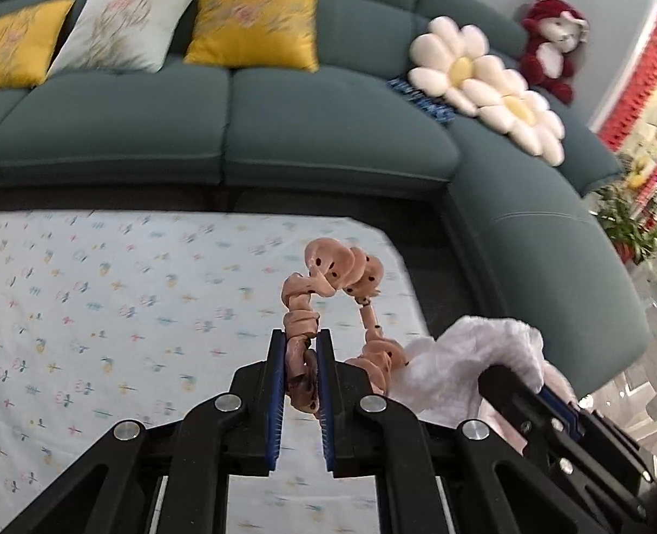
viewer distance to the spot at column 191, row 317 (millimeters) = 369
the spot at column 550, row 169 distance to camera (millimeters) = 1081
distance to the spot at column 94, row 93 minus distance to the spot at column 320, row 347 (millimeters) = 538
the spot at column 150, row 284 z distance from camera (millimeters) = 376
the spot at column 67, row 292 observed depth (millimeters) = 327
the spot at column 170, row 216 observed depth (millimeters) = 444
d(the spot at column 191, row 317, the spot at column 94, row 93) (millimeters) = 757
